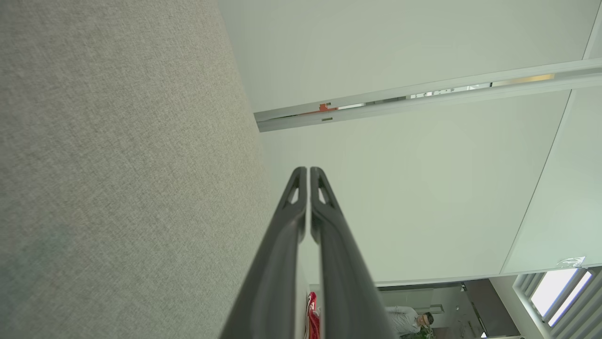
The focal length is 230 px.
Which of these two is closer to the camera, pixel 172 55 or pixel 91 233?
pixel 91 233

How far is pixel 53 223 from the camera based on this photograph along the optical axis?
120mm

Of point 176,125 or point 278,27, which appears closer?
point 176,125

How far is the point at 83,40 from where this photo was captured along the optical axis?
0.144 m

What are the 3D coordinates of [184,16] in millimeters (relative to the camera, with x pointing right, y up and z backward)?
(-134, 165, -255)

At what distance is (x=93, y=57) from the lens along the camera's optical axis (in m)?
0.150

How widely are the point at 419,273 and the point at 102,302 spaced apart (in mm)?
1341

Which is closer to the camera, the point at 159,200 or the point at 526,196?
the point at 159,200

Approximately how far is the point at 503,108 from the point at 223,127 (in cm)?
84.7

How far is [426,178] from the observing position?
857mm

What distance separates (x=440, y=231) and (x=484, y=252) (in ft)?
0.889

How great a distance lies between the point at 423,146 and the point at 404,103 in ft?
0.572

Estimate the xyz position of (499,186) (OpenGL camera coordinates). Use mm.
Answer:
(751, -93, -847)

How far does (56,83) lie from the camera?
12.7cm

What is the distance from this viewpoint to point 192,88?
249 millimetres

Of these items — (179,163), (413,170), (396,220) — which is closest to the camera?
(179,163)

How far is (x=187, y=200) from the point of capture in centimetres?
22.0

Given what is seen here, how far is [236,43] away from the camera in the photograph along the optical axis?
2.195 ft

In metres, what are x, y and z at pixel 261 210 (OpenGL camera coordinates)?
(-0.068, -0.083, -0.390)

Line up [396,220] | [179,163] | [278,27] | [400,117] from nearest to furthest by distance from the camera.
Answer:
[179,163], [278,27], [400,117], [396,220]

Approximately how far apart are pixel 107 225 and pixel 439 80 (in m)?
0.807

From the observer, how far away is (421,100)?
711 mm

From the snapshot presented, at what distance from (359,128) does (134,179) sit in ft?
2.303
